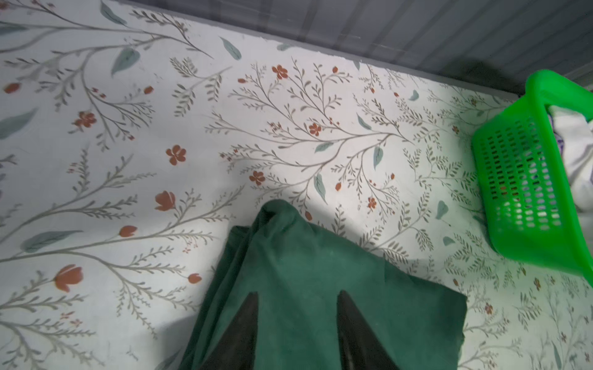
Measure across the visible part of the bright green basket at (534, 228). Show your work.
Actual size ~ 22.4 cm
Edges: (532, 74), (532, 263)
Apparent size = 263 - 74 = 189 px
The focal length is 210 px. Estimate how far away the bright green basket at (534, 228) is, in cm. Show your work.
Distance = focal length * actual size / apparent size = 210 * 22.4 / 189 = 24.9 cm
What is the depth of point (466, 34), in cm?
31.6
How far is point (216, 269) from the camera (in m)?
0.176
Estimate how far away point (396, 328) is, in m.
0.205
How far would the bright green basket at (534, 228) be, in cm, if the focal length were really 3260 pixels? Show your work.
Distance = focal length * actual size / apparent size = 3260 * 22.4 / 189 = 386.4 cm
